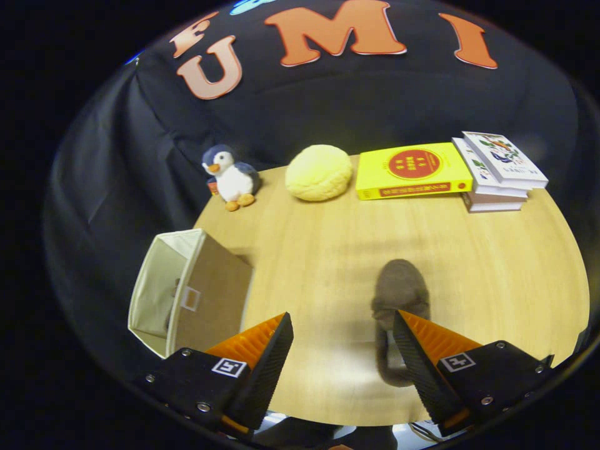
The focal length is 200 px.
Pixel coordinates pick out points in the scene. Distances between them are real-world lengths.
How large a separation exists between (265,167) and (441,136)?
67.7 cm

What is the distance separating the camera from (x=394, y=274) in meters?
0.267

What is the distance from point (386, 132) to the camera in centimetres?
55.2

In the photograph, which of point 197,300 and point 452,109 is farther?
point 452,109

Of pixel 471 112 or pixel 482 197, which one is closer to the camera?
pixel 482 197

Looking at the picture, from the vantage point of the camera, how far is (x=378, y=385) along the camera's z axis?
20.7 centimetres

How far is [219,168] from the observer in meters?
0.544

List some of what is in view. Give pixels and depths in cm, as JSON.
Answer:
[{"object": "cream fabric storage box", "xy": [210, 294], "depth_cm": 31.5}, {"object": "yellow book", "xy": [410, 170], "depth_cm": 40.5}, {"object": "plush penguin", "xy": [231, 177], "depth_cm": 57.4}, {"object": "wooden table", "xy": [497, 262], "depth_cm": 23.6}, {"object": "grey-brown shoe", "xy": [400, 289], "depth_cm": 24.5}, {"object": "yellow round cushion", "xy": [317, 172], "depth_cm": 44.6}]

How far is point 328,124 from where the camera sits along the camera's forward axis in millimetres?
600

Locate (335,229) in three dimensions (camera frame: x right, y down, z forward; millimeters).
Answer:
(77, 10, 440)

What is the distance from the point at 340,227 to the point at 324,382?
0.360 meters

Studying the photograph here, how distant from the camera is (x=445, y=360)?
0.052 meters

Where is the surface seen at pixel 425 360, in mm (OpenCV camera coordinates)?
(54, 74, 62)

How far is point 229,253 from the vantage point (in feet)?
1.267

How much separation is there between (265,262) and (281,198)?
0.736 feet

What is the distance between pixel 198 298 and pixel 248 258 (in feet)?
0.674

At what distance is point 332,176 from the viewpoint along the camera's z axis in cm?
44.6

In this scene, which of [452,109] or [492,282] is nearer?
[492,282]
